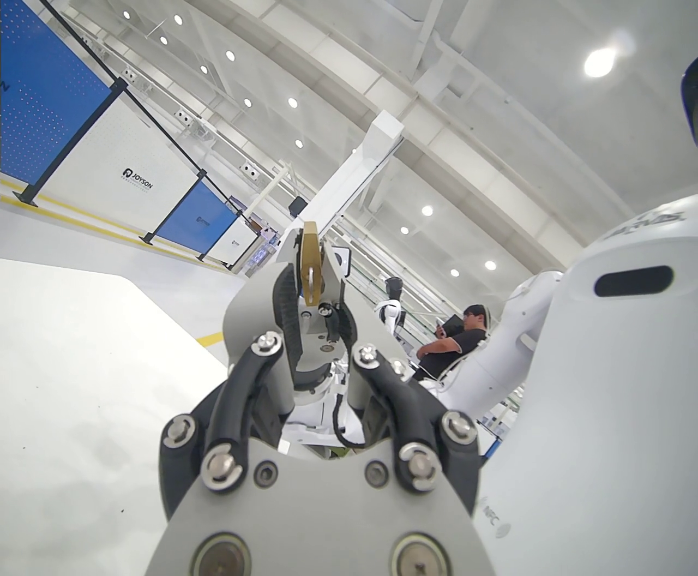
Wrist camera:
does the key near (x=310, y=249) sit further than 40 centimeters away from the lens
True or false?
false
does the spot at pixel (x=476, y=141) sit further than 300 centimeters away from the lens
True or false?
true
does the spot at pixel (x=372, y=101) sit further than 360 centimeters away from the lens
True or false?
true
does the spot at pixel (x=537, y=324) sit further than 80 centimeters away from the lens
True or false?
false
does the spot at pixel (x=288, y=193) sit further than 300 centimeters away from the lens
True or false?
true
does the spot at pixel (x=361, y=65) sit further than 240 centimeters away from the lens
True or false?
true
